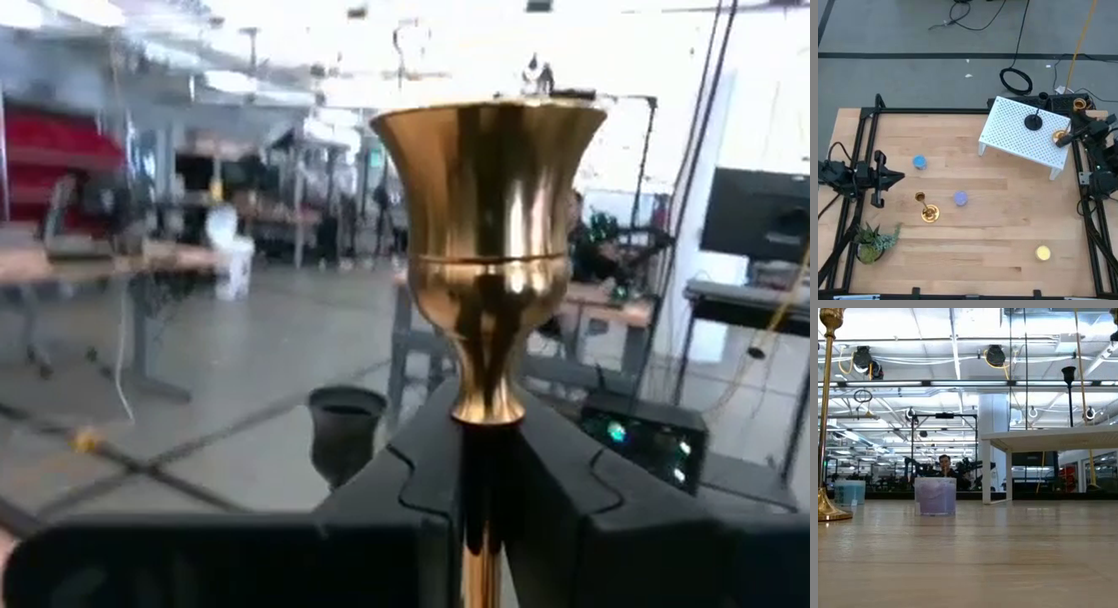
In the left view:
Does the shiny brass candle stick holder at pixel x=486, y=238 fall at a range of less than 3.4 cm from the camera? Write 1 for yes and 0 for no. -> 0
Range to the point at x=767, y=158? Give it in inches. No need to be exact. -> 143 in.
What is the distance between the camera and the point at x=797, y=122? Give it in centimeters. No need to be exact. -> 359 cm.
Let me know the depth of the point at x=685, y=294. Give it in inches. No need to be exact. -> 98 in.
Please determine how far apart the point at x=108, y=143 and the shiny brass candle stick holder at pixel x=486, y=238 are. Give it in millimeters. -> 5201 mm.
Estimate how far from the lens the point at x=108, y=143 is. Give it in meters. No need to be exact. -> 4.49 m.
